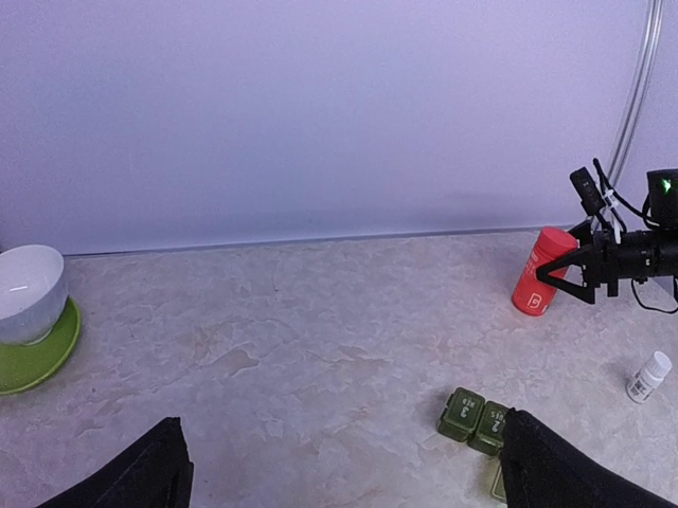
Find how much deeper the red bottle at [535, 286] is than the spot at [136, 356] in this image. Measure in millimetres.
about 109 mm
Check which of the spot at [608, 17] and the spot at [626, 466] is farther from the camera.
the spot at [608, 17]
Based on this photo, what's the distance between the red bottle at [535, 286] and the spot at [626, 466] in millimetres?
about 241 mm
Checking: how far is the spot at [136, 356] from the spot at [483, 242] in millimetres?
about 522 mm
